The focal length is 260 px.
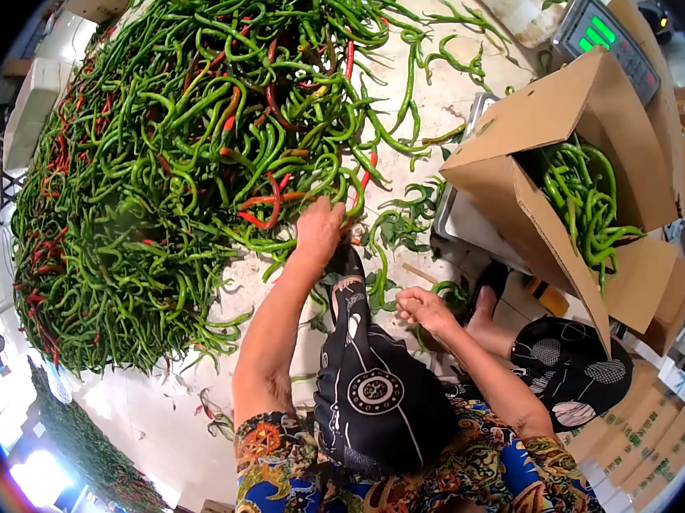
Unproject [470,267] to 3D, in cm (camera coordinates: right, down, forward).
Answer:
(31.5, 2.7, 59.3)

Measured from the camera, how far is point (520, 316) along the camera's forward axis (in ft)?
2.03

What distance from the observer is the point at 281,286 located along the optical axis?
0.40 m

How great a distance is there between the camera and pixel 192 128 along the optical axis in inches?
15.85

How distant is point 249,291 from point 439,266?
0.47 m

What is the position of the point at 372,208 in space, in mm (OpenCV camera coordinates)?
(64, -105, 561)

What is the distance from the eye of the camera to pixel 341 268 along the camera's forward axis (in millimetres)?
562

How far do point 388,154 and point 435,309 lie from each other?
33.7cm

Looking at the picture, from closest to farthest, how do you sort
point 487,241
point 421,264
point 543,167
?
point 543,167
point 487,241
point 421,264

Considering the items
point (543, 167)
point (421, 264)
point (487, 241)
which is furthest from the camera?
point (421, 264)

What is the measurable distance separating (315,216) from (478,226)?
32.2 cm

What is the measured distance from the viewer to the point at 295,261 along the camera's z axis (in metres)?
0.42

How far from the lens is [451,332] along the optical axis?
1.290ft

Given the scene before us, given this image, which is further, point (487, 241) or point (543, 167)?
point (487, 241)

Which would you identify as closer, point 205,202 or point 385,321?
point 205,202

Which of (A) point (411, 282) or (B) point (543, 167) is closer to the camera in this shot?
(B) point (543, 167)

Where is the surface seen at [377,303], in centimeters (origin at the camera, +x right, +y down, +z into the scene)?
(8.2, 11.2, 61.3)

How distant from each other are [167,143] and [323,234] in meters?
0.37

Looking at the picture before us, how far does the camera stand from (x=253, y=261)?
1.971 feet

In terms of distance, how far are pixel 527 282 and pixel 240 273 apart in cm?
73.8

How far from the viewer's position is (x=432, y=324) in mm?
416

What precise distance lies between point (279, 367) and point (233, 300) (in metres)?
0.36

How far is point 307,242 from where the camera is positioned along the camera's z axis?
0.43 meters
